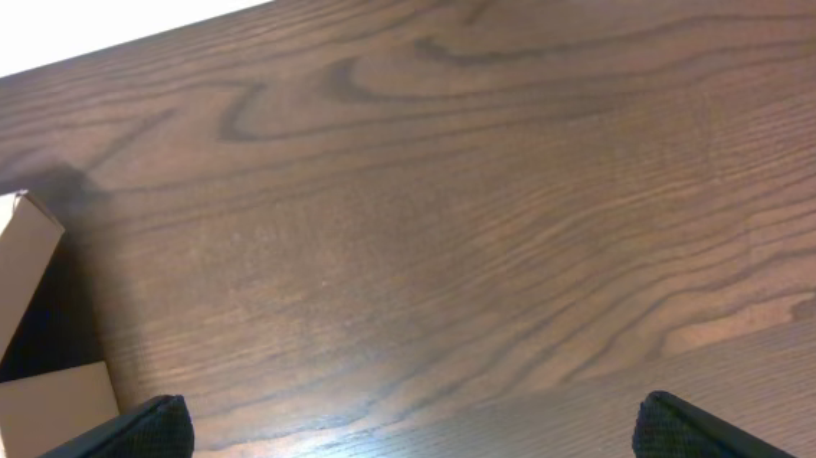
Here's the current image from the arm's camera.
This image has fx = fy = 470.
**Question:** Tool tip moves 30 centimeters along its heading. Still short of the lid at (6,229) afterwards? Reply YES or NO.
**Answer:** NO.

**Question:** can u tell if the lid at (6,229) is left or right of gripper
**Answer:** left

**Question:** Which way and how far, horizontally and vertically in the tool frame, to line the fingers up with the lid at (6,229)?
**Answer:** Left 27.1 centimeters, down 4.0 centimeters.

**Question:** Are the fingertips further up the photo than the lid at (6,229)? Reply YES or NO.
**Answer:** NO.

